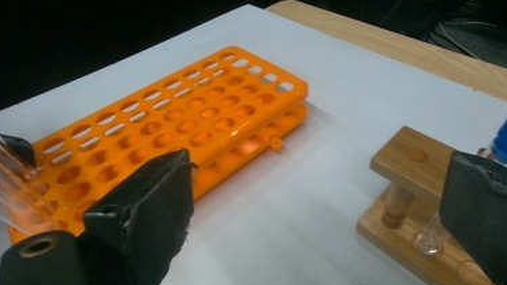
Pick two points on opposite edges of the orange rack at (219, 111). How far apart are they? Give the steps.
Real size ≈ 21.5 cm
Opposite edges: (50, 202), (298, 78)
Size in pixels = √((298 - 50)² + (202 - 78)²) = 277 px
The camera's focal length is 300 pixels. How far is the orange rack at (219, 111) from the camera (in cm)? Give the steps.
Depth = focal length × real size / size in pixels = 300 × 21.5 / 277 = 23.3 cm
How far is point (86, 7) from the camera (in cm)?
96.0
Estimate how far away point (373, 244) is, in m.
0.21
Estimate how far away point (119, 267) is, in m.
0.06
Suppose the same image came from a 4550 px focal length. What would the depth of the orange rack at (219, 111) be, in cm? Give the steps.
Depth = focal length × real size / size in pixels = 4550 × 21.5 / 277 = 353.2 cm
